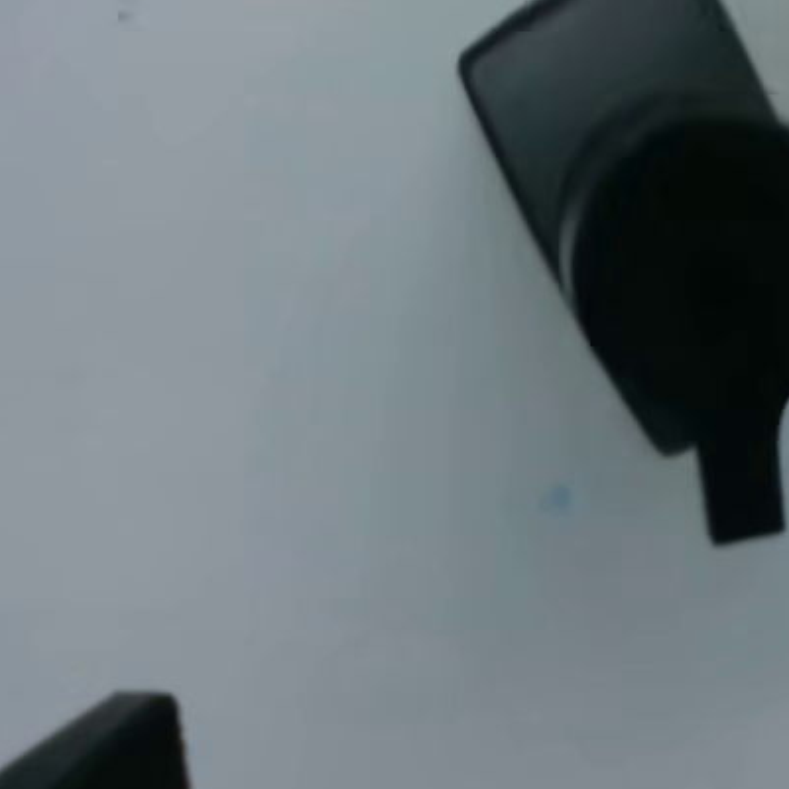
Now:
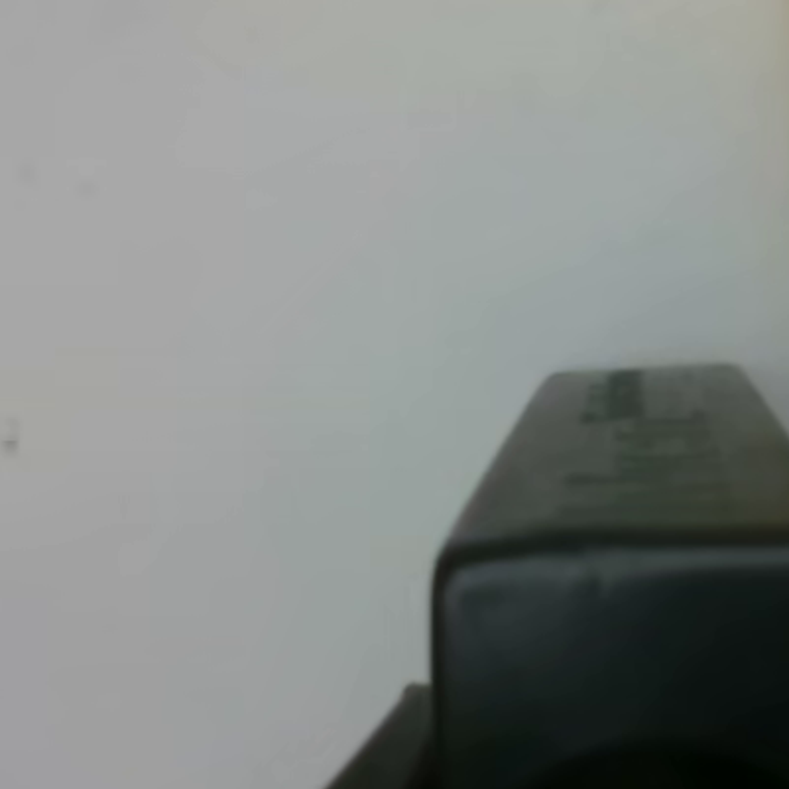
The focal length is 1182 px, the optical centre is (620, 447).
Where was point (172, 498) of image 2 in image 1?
[256, 73]
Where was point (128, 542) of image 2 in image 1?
[219, 108]
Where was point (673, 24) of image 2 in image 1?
out of view
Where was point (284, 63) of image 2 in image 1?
out of view
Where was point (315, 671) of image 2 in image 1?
[367, 227]
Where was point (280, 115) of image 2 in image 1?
out of view
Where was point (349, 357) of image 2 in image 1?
out of view
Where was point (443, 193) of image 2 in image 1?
out of view
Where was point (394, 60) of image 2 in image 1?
out of view
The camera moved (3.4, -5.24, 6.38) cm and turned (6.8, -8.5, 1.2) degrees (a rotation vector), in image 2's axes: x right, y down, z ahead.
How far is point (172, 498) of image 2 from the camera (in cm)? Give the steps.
Same point in image 1: (256, 73)
Lens distortion: small
With the camera's turn undone = (256, 73) rotated by (-6.8, 8.5, -1.2) degrees = (443, 238)
Parallax in x = 443 − 172 = 271 px
Pixels from centre = 443 − 620 = -177 px
Depth = (focal length × move right − pixels from centre × move ahead) ÷ parallax = (1182 × 3.4 − (-177) × 6.38) ÷ 271 = (4018.8 − (-1129.26)) ÷ 271 = 5148.06 ÷ 271 = 19.0 cm
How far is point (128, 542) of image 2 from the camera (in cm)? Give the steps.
Same point in image 1: (219, 108)
Lens distortion: small
With the camera's turn undone = (219, 108) rotated by (-6.8, 8.5, -1.2) degrees = (409, 271)
Parallax in x = 409 − 128 = 281 px
Pixels from centre = 409 − 620 = -211 px
Depth = (focal length × move right − pixels from centre × move ahead) ÷ parallax = (1182 × 3.4 − (-211) × 6.38) ÷ 281 = (4018.8 − (-1346.18)) ÷ 281 = 5364.98 ÷ 281 = 19.1 cm
